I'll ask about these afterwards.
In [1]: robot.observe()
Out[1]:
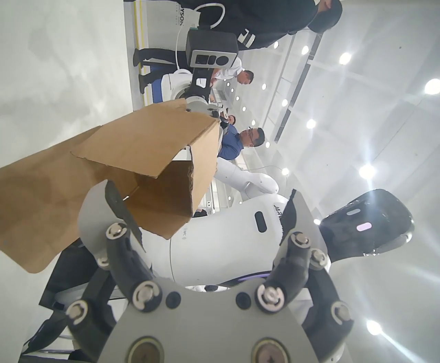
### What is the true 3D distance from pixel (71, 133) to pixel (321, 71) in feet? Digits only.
17.9

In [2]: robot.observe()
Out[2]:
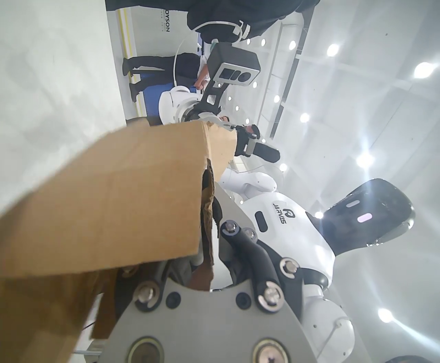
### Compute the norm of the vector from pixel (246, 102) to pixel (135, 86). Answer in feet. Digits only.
15.0

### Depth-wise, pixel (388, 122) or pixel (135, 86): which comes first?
pixel (135, 86)

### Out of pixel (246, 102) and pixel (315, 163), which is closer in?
pixel (315, 163)

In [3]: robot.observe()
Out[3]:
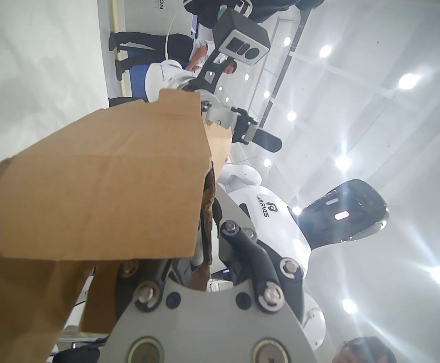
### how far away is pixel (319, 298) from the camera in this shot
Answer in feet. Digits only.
12.1

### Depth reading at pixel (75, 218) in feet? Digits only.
0.2

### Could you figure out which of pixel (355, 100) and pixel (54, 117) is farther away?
pixel (355, 100)

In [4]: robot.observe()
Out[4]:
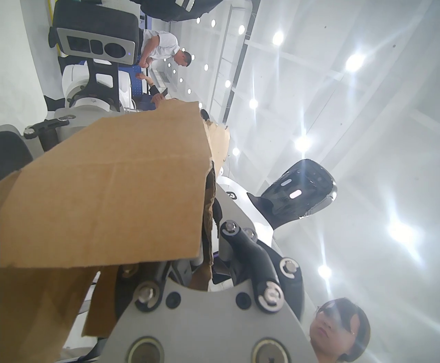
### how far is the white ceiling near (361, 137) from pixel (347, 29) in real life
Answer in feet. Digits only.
6.8

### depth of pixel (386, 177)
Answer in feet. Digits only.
9.0

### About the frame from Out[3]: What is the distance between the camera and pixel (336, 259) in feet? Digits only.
11.3

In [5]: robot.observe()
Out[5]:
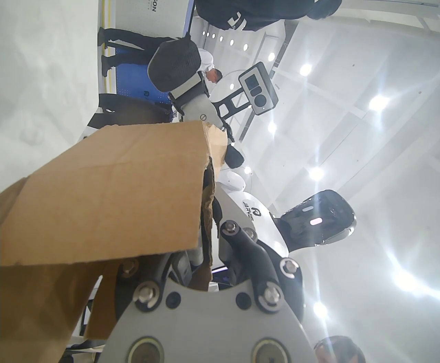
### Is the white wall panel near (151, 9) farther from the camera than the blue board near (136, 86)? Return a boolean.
false

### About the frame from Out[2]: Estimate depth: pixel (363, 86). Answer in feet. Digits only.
10.1

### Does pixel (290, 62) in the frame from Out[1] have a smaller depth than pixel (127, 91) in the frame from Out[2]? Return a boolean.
false

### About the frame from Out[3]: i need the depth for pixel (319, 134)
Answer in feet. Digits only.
12.9

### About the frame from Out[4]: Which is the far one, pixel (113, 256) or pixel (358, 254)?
pixel (358, 254)

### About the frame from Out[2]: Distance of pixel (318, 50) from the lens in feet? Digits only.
12.0

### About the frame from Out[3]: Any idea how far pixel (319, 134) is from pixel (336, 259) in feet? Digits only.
9.5

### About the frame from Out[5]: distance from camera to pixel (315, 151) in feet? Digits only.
12.9

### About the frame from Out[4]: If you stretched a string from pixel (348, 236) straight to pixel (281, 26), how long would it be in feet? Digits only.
16.3

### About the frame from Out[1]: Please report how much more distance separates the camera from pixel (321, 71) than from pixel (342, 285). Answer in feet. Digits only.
1.9

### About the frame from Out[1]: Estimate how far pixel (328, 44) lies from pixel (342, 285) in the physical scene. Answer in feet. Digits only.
18.2

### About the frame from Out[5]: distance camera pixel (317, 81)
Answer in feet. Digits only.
12.5

